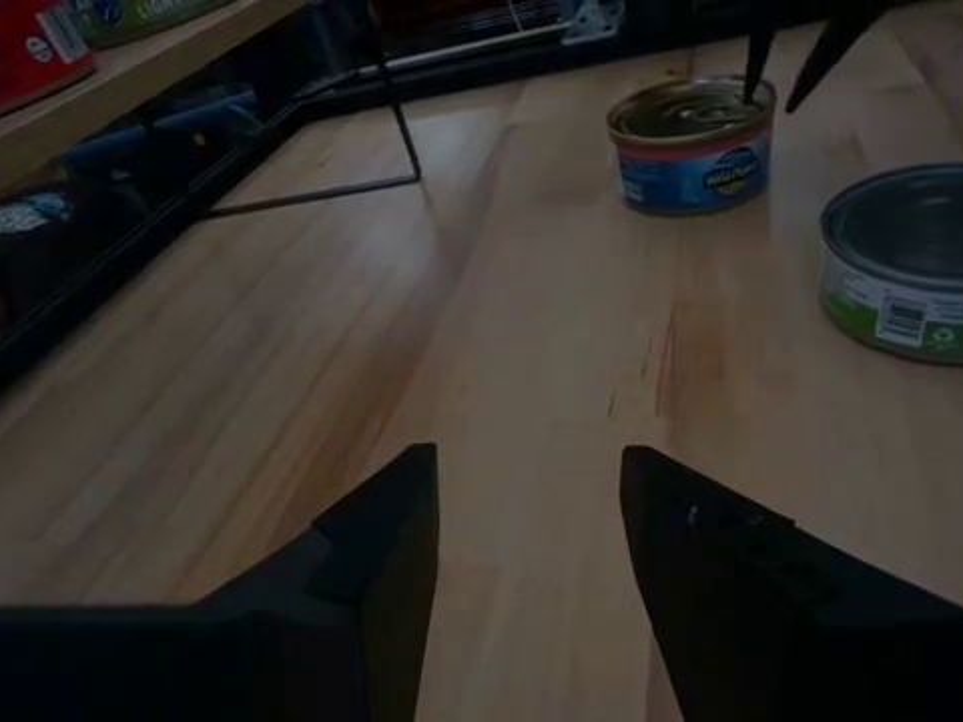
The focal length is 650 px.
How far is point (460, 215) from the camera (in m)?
0.405
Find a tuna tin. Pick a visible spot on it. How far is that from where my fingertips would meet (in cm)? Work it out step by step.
Where the fingertips would meet: pixel (542, 480), depth ≈ 11.0 cm
Tuna tin: pixel (689, 131), depth ≈ 32.8 cm
Forward = object depth − fingertip depth = 32.8 − 11.0 = 21.8 cm
Right of the fingertips ≈ 9.5 cm
Down from the fingertips ≈ -13.9 cm
Distance = √(forward² + right² + down²) = √(21.8² + 9.5² + (-13.9)²) = 27.5 cm
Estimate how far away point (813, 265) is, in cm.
27.7
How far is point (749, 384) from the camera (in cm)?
23.4
